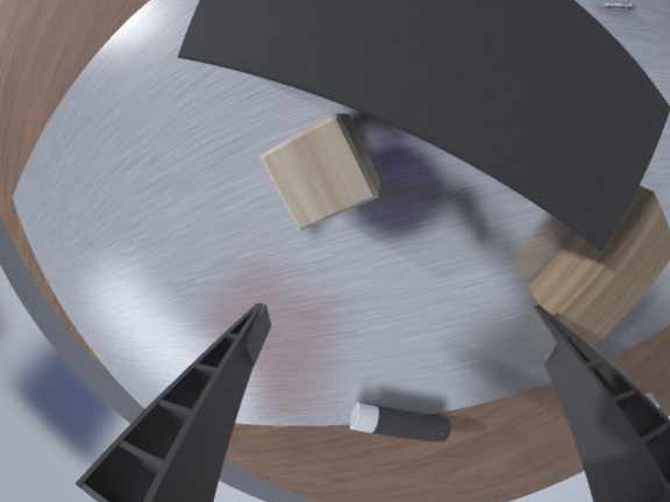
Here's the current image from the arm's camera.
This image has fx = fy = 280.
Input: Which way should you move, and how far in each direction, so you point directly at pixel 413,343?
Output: 1.0 centimetres to the right, 4.5 centimetres down
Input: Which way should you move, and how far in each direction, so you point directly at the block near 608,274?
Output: 8.4 centimetres to the right, 1.1 centimetres up
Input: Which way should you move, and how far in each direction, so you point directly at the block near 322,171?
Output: 2.4 centimetres to the left, 4.4 centimetres up
